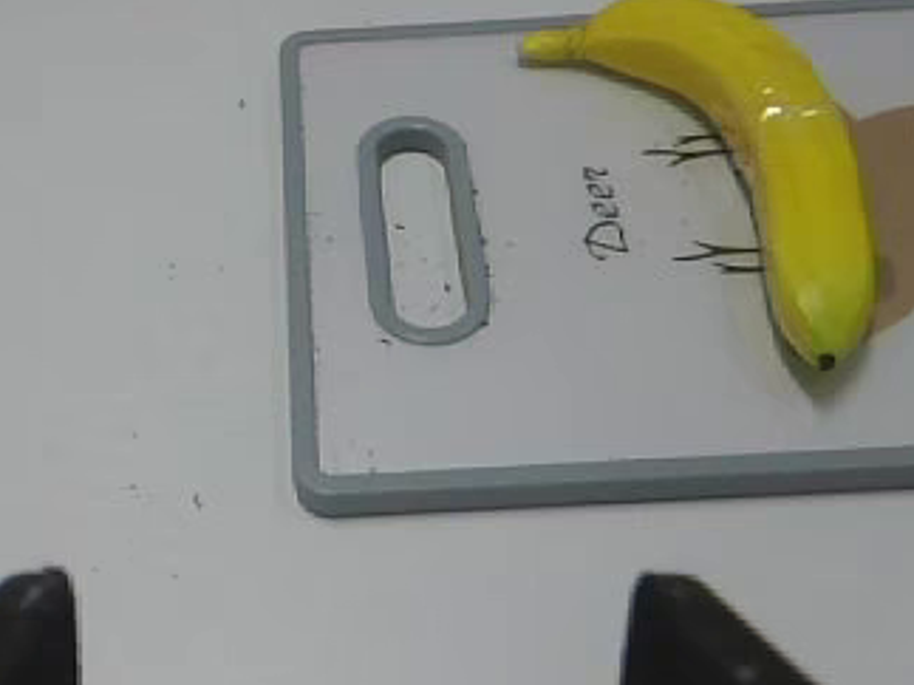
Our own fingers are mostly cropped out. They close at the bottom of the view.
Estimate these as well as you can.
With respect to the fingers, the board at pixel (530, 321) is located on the right.
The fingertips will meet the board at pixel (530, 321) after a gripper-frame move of 2 inches right, 4 inches down and 13 inches forward.
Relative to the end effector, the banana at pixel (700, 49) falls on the right.
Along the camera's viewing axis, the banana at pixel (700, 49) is 19 inches out.
